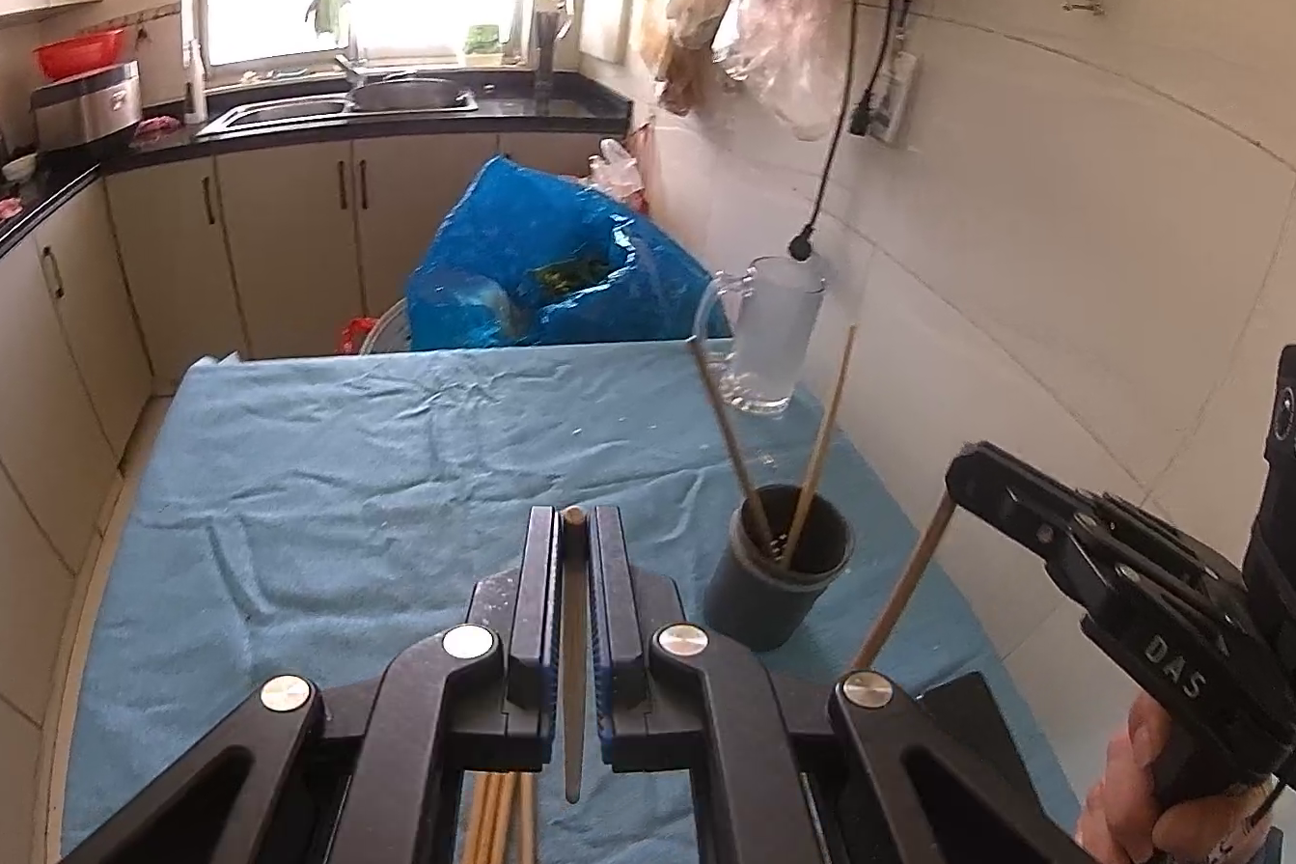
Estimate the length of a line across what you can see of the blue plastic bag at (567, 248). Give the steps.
Actual span: about 38.0 cm
Edge pixels: (425, 255), (677, 244)
Apparent span = sqrt((677 - 425)^2 + (255 - 244)^2) = 252 px
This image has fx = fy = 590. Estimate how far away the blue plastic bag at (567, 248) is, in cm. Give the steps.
Depth = focal length * actual span / apparent span = 590 * 38.0 / 252 = 89.0 cm
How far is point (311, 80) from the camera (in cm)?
162.7
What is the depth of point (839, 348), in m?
0.760
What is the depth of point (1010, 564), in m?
0.471
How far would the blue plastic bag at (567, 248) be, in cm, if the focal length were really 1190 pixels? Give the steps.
Depth = focal length * actual span / apparent span = 1190 * 38.0 / 252 = 179.4 cm
